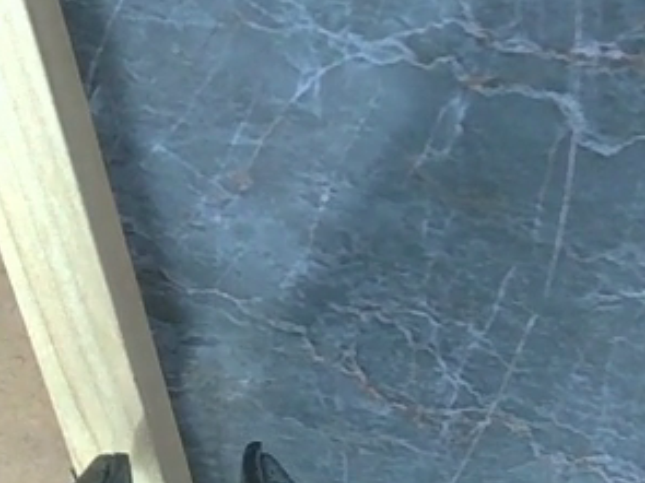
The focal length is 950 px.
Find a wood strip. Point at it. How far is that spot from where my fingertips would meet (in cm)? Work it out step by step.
Where the fingertips would meet: at (184, 473), depth ≈ 15.0 cm
Wood strip: at (16, 123), depth ≈ 13.6 cm
Forward = object depth - fingertip depth = 13.6 - 15.0 = -1.4 cm
Right of the fingertips ≈ -2.4 cm
Down from the fingertips ≈ -5.2 cm
Straight-line distance = sqrt(forward^2 + right^2 + down^2) = sqrt((-1.4)^2 + (-2.4)^2 + (-5.2)^2) = 5.9 cm
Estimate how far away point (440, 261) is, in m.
0.150
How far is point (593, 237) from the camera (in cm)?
14.5
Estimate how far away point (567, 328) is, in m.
0.153
